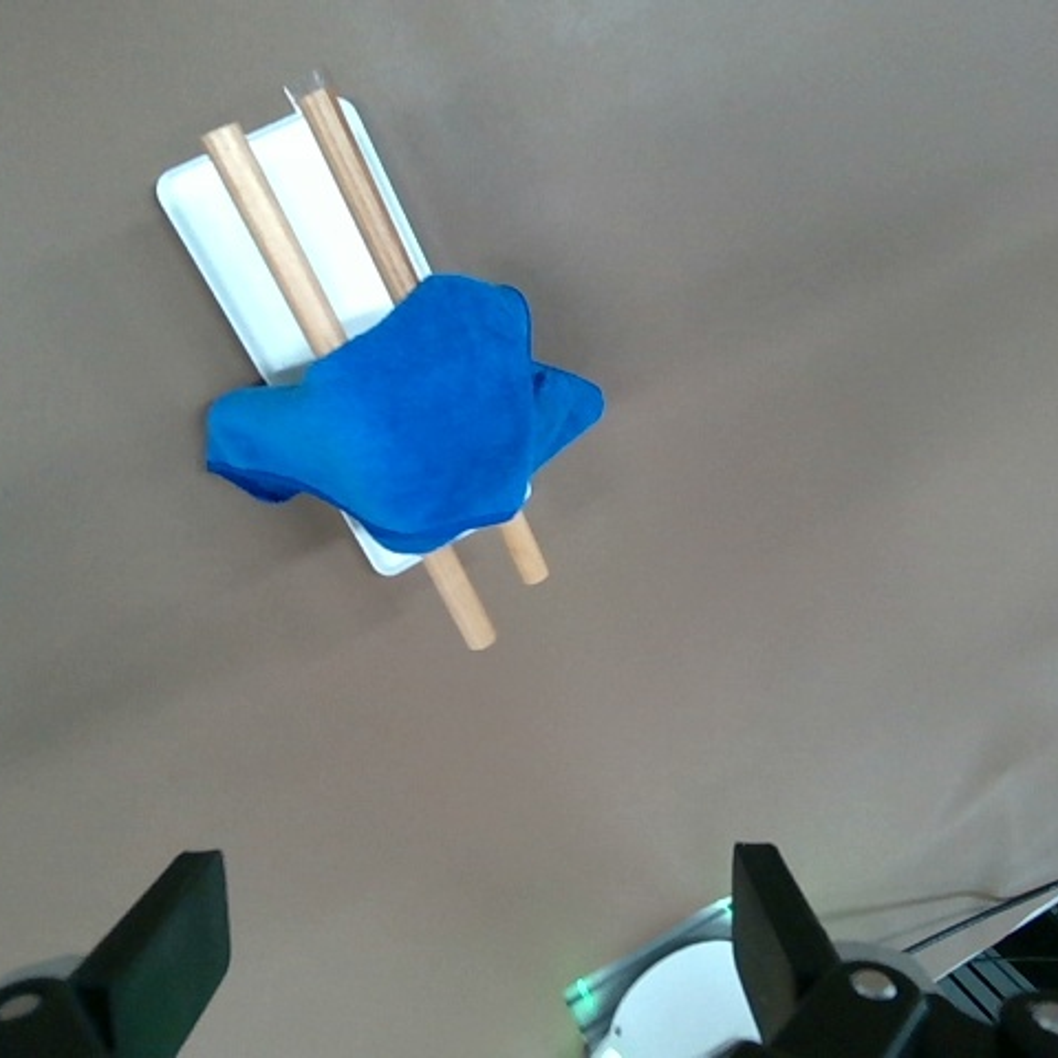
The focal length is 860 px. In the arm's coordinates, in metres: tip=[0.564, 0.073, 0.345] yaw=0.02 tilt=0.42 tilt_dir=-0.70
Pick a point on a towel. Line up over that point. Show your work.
Towel: at (422, 428)
Where the gripper would land: (344, 510)
Error right in the image ≈ 0.033 m
Error up in the image ≈ 0.035 m
Image right, in the arm's axes = (cos(yaw), sin(yaw)) = (cos(0.02), sin(0.02)) = (1.000, 0.020)
Image up, in the arm's axes = (-sin(yaw), cos(yaw)) = (-0.020, 1.000)
Move = error right × image right + error up × image up = 0.033 × (1.000, 0.020) + 0.035 × (-0.020, 1.000) = (0.032, 0.036) m
Target = tip + move = (0.564, 0.073) + (0.032, 0.036) = (0.596, 0.109) m
Length of the move = √(0.032² + 0.036²) = 0.048 m
Lined up already (within 0.02 m)? 0.048 ≥ 0.02, so no
